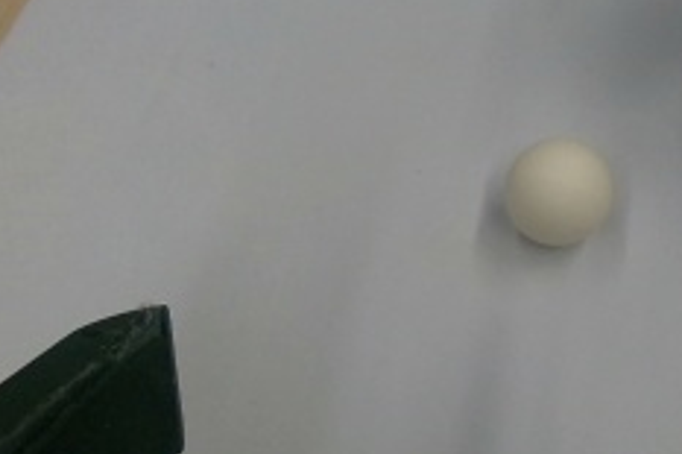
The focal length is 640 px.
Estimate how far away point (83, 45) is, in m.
0.34
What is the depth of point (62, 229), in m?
0.28
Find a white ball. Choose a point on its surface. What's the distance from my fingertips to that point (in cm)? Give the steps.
Where the fingertips would meet: pixel (487, 329), depth ≈ 11.4 cm
White ball: pixel (560, 188), depth ≈ 22.5 cm
Forward = object depth - fingertip depth = 22.5 - 11.4 = 11.1 cm
Right of the fingertips ≈ 3.5 cm
Down from the fingertips ≈ -4.2 cm
Distance = sqrt(forward^2 + right^2 + down^2) = sqrt(11.1^2 + 3.5^2 + (-4.2)^2) = 12.4 cm
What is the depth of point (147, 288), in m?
0.27
